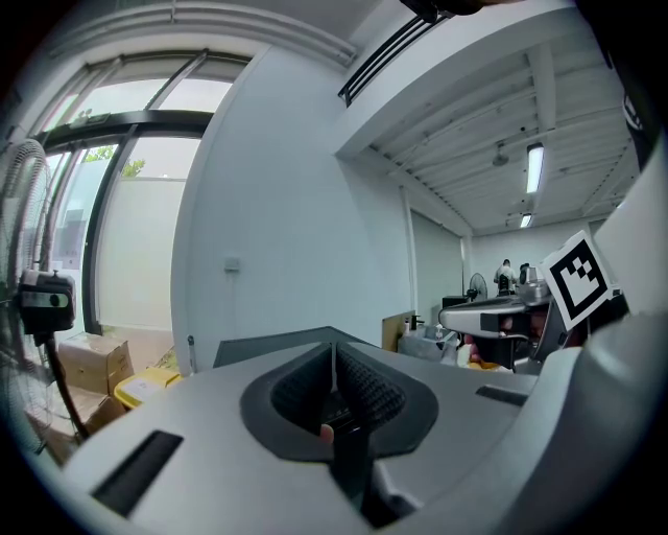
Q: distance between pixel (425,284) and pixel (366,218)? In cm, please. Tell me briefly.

A straight line from pixel (425,284) to pixel (366,218) would be 165.5 centimetres long.

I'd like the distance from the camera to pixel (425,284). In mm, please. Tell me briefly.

The z-distance from the camera to pixel (425,284) is 2426 millimetres.

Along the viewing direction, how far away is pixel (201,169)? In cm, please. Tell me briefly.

Pixel (201,169) sits 88.7 centimetres from the camera.

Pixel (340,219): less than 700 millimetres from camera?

Nope.

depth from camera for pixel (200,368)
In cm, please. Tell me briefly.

The distance between the lens and pixel (200,368) is 74.9 centimetres.

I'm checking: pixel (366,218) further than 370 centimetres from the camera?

Nope.

